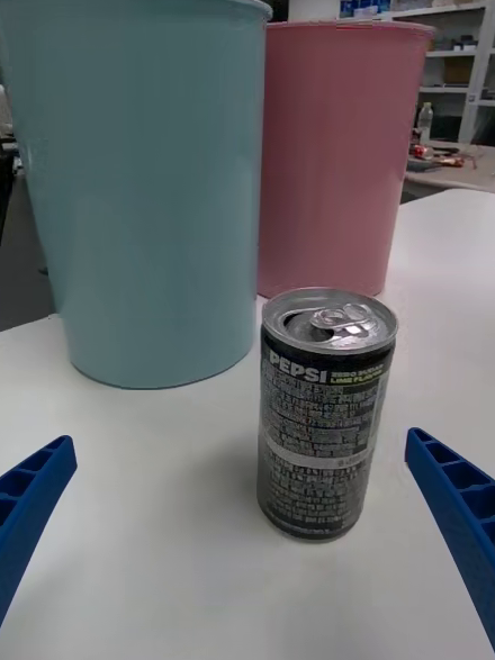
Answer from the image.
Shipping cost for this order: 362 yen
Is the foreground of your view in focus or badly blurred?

Mostly in focus

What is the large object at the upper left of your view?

A light blue bin

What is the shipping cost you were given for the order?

362 yen

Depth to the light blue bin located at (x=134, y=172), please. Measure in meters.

about 0.227 m

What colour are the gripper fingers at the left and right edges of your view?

Blue

